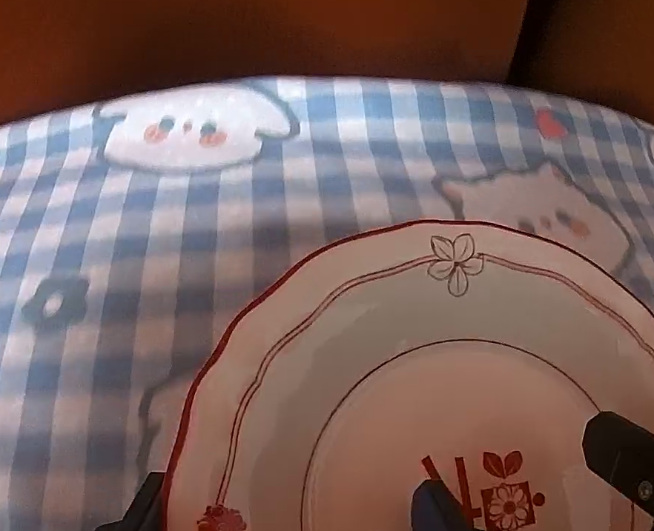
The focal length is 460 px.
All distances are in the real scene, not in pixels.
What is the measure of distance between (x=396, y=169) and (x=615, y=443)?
0.503 feet

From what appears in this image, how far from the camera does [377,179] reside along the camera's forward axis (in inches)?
8.19

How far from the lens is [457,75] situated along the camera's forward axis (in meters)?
0.250

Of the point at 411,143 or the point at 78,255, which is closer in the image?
the point at 78,255

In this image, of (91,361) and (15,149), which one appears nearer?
(91,361)

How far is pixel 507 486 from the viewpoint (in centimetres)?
11.8

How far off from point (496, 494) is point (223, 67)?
24.3cm

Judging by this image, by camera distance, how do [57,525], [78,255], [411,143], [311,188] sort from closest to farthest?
[57,525] → [78,255] → [311,188] → [411,143]

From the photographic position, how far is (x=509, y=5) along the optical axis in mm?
212

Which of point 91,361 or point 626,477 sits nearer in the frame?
point 626,477

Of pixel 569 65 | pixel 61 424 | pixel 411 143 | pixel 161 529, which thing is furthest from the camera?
pixel 569 65

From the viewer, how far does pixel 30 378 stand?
0.138 m

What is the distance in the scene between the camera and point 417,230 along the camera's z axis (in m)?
0.142

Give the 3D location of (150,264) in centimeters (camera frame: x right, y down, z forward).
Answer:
(-6.9, -0.2, 17.1)

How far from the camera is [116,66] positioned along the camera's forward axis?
0.736 feet

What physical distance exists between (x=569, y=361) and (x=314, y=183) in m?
0.128

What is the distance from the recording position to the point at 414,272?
0.138 m

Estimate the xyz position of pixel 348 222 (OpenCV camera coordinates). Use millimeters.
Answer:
(9, -18, 190)

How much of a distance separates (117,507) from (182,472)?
0.046 meters

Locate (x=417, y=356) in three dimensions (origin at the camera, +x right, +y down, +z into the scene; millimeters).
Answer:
(28, 27, 136)

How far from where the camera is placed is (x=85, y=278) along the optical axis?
0.166 meters

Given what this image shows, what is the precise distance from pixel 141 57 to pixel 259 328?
0.192 metres

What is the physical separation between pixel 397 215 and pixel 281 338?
96 mm
